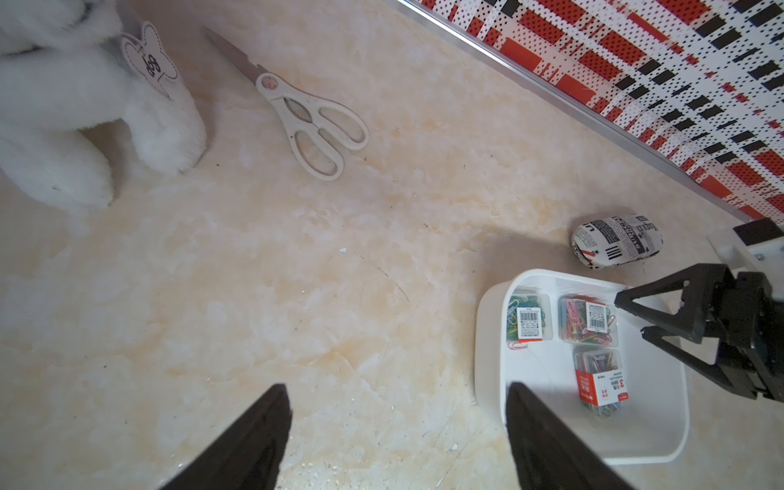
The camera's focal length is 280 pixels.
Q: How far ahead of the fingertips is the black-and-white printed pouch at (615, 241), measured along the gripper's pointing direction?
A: 25.8 centimetres along the approach axis.
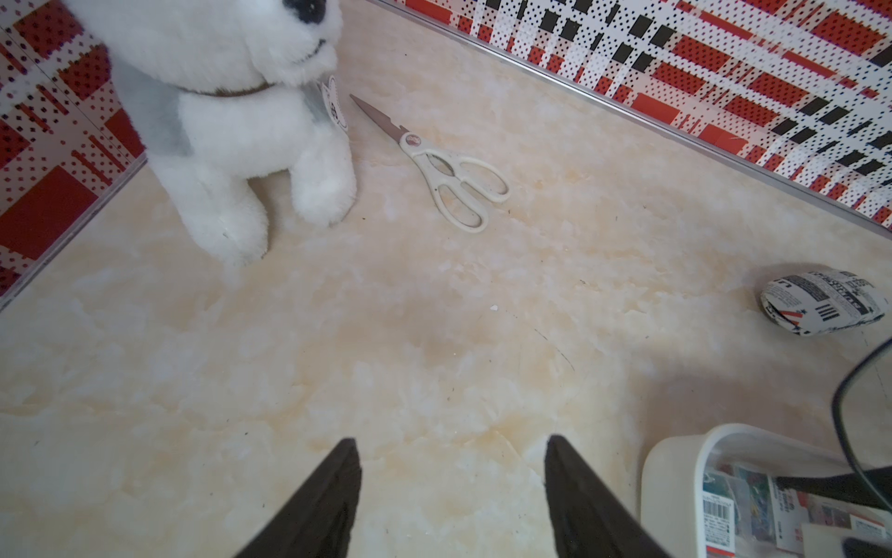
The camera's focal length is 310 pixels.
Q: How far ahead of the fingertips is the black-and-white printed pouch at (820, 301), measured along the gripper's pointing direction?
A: 21.0 centimetres along the approach axis.
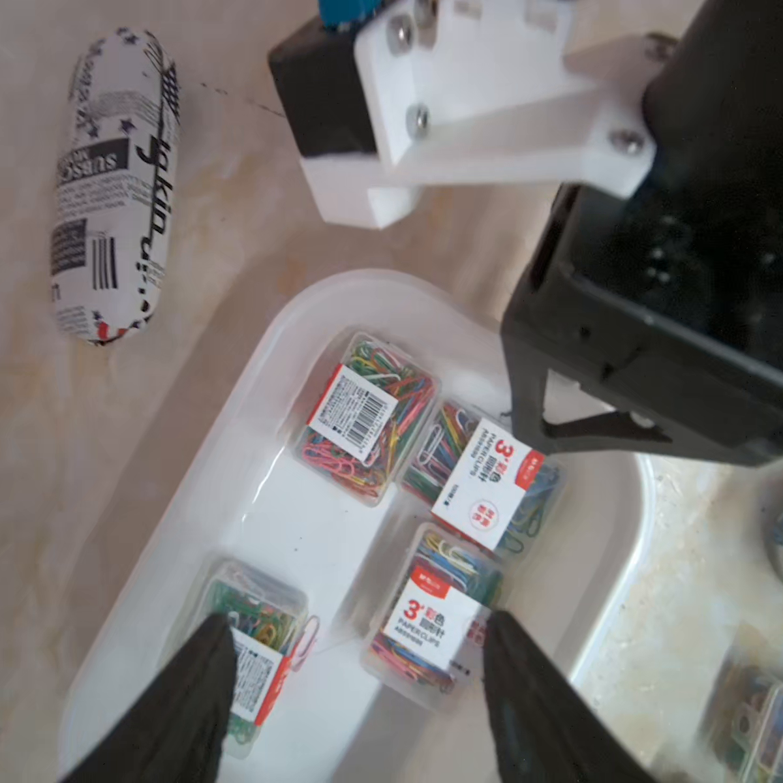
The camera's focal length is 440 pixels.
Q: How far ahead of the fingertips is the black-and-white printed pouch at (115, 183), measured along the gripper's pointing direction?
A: 17.1 centimetres along the approach axis.
